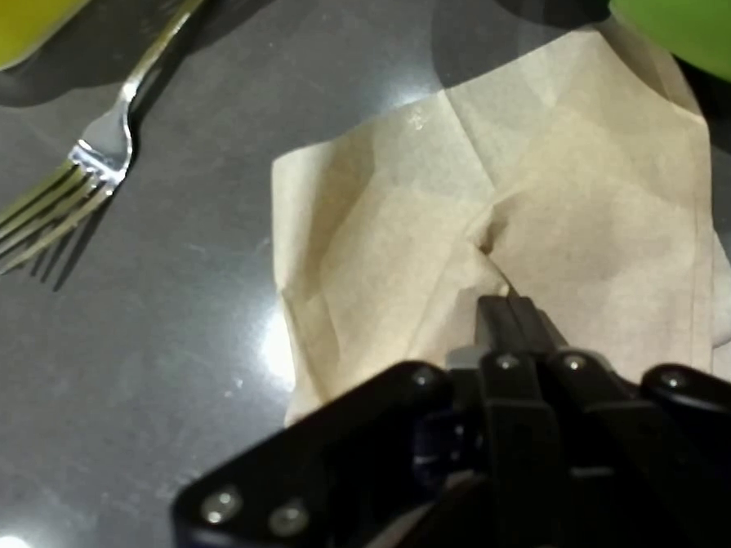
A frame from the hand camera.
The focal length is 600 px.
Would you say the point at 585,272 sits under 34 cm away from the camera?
yes
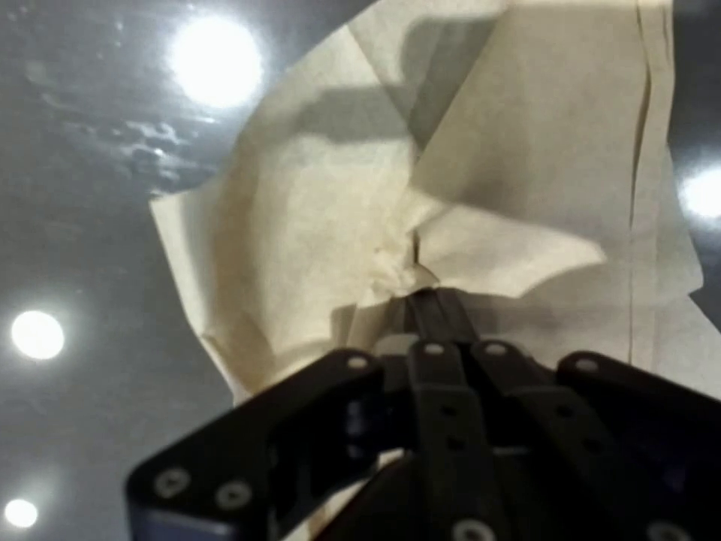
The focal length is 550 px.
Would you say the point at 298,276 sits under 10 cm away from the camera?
no
